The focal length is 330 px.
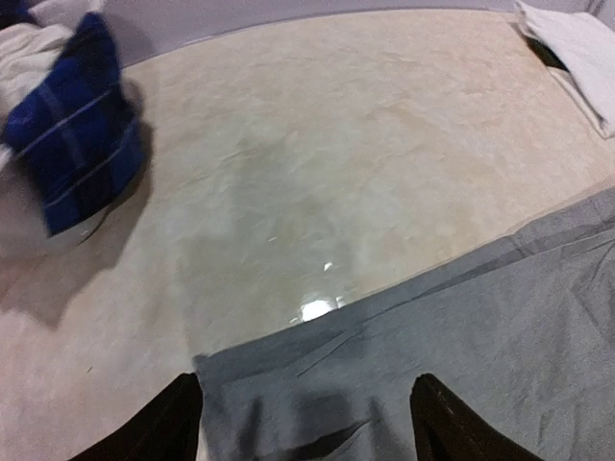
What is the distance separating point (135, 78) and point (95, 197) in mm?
233

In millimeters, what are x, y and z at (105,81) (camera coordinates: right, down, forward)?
(-154, -111, 203)

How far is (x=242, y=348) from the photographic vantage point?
0.220 metres

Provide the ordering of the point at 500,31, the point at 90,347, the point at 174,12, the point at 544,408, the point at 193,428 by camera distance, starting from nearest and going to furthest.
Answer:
the point at 193,428, the point at 544,408, the point at 90,347, the point at 174,12, the point at 500,31

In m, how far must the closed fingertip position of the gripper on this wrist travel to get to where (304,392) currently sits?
0.130

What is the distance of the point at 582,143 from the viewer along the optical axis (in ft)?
0.977

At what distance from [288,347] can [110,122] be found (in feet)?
0.699

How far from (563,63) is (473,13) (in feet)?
0.551

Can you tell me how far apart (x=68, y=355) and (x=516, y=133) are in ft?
1.662

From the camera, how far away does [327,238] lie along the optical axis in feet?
0.866

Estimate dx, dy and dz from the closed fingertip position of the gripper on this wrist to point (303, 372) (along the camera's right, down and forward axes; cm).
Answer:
(-0.2, 5.0, 12.0)

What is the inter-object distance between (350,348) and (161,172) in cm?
23.5

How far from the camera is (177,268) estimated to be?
0.848 feet

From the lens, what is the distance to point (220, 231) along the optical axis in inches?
10.64

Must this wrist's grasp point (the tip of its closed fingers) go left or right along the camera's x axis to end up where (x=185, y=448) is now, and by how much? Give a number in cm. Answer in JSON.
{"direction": "left", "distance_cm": 3.6}

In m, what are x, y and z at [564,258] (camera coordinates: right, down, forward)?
(0.238, 0.031, 0.234)

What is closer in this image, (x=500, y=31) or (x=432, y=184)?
(x=432, y=184)

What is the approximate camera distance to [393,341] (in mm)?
221

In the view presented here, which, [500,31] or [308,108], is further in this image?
[500,31]

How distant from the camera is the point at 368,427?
19.6cm

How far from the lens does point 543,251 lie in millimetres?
240

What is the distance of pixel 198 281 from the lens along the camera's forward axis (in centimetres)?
25.3

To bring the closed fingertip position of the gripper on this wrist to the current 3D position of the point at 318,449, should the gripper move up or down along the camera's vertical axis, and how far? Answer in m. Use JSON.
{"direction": "down", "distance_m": 0.102}

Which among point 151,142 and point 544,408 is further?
point 151,142

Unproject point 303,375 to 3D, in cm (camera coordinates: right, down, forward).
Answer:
(-0.1, 10.4, 21.2)

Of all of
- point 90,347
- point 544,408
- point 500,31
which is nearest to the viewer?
point 544,408

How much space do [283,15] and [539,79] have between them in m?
0.375
